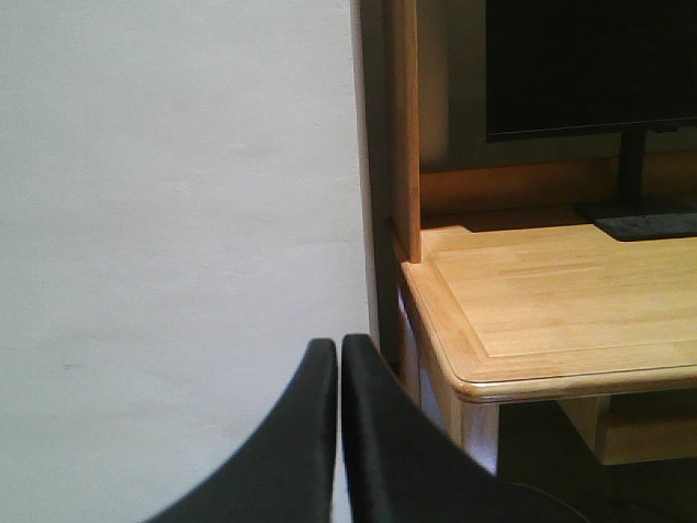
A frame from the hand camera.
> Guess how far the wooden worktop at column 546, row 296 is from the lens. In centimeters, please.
65.8 centimeters.
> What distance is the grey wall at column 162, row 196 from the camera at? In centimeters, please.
74.0 centimeters.
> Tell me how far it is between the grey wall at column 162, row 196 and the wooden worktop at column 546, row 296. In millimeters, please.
512 millimeters.
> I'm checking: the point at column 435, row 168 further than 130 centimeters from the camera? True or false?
False.
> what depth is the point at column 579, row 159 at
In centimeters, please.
98.9 centimeters.
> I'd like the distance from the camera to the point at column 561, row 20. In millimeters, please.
756 millimeters.
